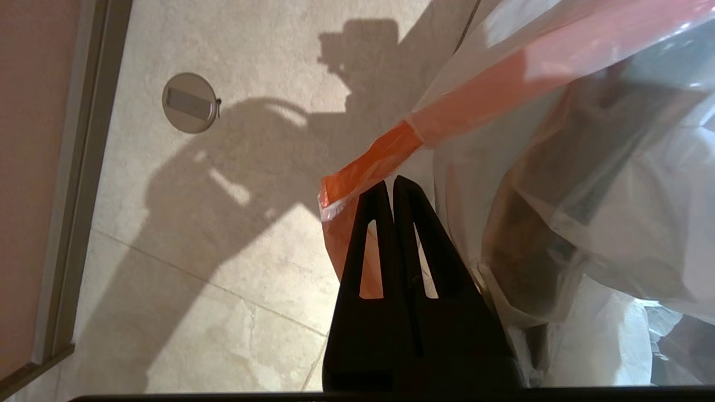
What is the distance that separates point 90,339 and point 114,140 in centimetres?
26.5

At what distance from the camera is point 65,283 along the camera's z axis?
0.424 meters

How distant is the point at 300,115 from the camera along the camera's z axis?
360 millimetres

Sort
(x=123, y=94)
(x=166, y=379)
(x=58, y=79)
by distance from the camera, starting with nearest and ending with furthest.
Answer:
1. (x=58, y=79)
2. (x=123, y=94)
3. (x=166, y=379)

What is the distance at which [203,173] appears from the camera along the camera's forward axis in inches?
15.33

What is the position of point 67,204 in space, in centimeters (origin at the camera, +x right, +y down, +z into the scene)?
(-30.6, 0.1, 38.5)

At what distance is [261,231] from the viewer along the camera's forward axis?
1.294ft

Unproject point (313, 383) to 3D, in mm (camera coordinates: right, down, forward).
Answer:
(-50, 214, 432)

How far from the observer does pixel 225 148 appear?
0.379 metres

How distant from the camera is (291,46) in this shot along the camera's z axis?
34.6 centimetres

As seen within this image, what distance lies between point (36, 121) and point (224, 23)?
18.7 centimetres

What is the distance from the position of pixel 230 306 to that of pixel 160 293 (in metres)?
0.090

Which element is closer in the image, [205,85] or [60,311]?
[205,85]

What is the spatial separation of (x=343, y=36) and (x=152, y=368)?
0.460 m

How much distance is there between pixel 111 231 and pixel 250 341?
207 mm

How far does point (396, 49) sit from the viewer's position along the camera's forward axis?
0.333m

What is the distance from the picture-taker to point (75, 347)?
0.471m

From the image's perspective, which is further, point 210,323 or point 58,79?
point 210,323

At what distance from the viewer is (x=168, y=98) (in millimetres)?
375

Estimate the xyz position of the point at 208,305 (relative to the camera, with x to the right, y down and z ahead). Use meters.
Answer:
(-0.173, 0.120, 0.427)

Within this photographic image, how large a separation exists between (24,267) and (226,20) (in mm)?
323

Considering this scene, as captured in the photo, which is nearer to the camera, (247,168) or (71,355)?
(247,168)

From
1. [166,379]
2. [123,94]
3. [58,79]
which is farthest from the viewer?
[166,379]
